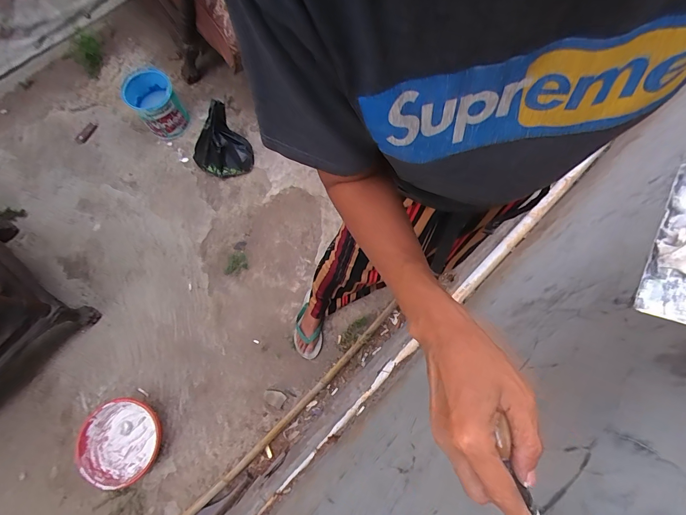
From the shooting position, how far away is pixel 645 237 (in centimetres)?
52.7

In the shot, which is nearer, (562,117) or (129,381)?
(562,117)

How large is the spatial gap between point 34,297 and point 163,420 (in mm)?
582

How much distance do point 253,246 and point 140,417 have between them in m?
0.72

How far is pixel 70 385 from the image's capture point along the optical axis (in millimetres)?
1309

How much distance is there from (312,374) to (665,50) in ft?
3.93

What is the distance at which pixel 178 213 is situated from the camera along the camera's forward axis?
1408 millimetres

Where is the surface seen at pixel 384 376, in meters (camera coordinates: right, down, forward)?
(0.140, 0.406, 1.178)

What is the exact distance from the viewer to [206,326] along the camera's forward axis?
129.1 cm

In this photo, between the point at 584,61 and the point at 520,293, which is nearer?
the point at 584,61

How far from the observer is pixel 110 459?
118.9 cm

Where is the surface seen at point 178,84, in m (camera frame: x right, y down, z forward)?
(-0.746, -0.785, 1.572)

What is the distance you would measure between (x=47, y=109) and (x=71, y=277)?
78.1cm

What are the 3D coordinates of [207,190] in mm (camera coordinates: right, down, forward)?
(-561, -276, 1437)

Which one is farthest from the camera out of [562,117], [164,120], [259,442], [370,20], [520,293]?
[164,120]

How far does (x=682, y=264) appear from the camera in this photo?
0.21m

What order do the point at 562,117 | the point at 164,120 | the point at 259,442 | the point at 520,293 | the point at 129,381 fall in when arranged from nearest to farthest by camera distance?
the point at 562,117 → the point at 520,293 → the point at 259,442 → the point at 129,381 → the point at 164,120

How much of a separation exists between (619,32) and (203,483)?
4.783 feet

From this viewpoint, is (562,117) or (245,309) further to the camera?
(245,309)

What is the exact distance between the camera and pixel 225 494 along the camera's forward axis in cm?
112.4

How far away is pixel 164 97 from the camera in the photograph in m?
1.39

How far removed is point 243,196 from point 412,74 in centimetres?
126.3

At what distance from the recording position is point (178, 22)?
134.2 cm
